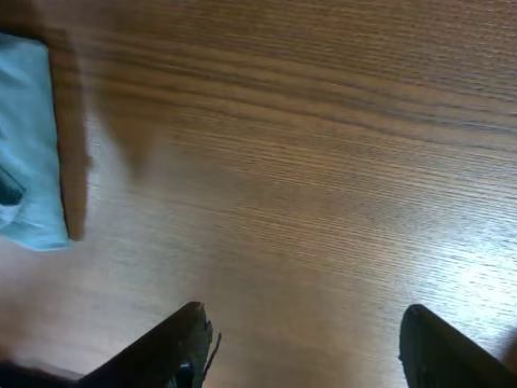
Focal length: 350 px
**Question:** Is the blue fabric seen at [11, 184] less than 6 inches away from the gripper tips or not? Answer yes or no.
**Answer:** no

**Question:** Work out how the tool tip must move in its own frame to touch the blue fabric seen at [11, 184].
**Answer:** 7.9 inches to the left, 0.9 inches down and 5.6 inches forward

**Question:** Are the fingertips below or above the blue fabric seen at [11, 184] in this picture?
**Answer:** below

